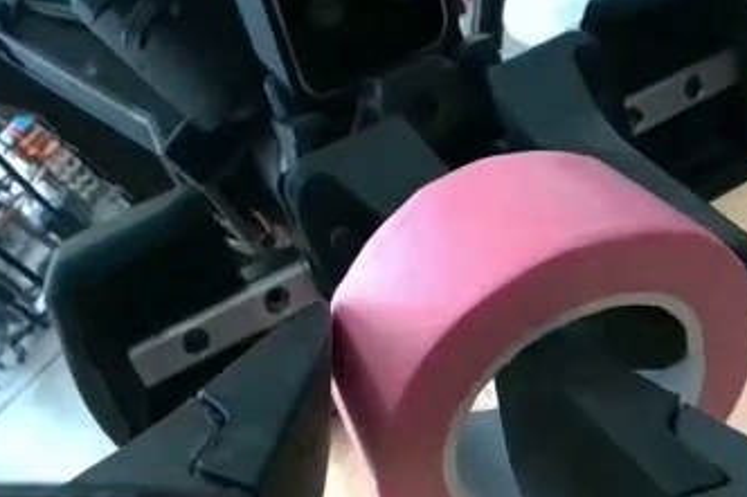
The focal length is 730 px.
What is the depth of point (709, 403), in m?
0.11
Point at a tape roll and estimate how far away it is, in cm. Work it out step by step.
Pixel: (532, 246)
Endpoints: (367, 457), (686, 218)
Size in pixels = √((686 - 367)² + (457 - 218)²) = 399 px
Actual size ≈ 5.1 cm
Distance from the camera = focal length · actual size / size in pixels = 730 · 5.1 / 399 = 9.3 cm
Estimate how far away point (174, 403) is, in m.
0.16
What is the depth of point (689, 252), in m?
0.09
